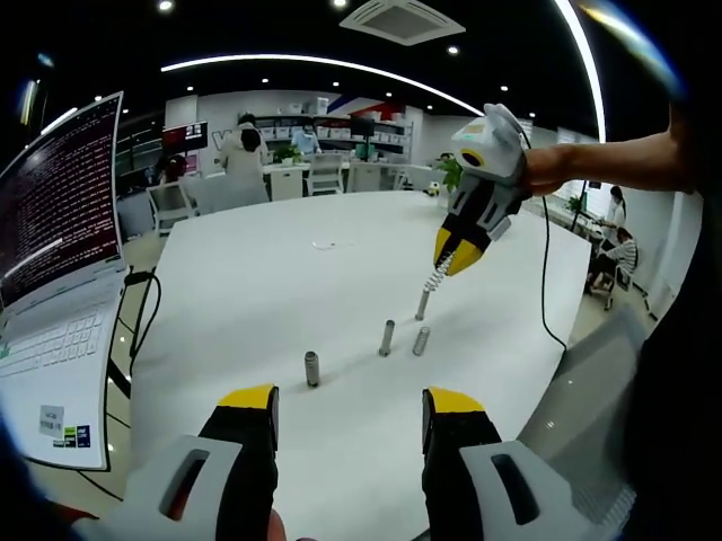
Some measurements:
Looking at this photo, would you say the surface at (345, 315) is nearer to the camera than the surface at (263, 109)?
Yes.
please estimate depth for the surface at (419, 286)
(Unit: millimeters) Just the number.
482
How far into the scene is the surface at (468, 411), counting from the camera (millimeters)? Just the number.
77
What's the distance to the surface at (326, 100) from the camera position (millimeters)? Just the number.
4577
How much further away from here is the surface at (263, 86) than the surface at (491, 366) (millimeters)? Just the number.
3594
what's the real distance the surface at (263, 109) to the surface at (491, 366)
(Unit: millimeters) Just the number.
6285
